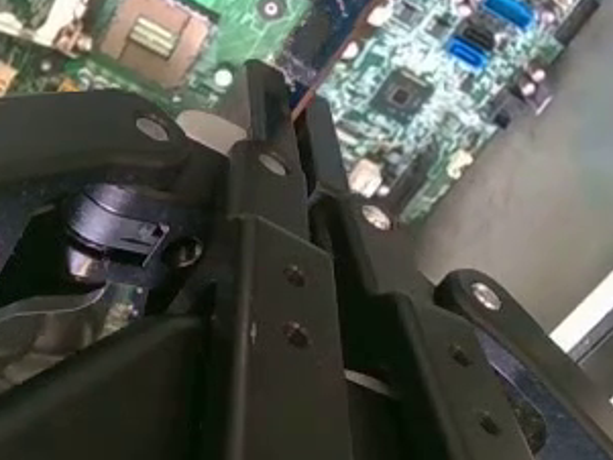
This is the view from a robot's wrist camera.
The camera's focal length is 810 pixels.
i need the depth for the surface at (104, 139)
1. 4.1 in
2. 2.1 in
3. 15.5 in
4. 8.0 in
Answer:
1.
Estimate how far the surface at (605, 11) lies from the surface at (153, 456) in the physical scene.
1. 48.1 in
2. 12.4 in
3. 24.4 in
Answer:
2.
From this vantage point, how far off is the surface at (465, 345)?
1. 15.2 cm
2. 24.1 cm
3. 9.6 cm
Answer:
3.
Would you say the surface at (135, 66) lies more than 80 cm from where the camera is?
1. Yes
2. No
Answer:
2.
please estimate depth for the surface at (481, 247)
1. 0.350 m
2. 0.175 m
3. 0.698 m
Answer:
1.
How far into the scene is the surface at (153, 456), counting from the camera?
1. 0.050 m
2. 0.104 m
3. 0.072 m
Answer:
3.
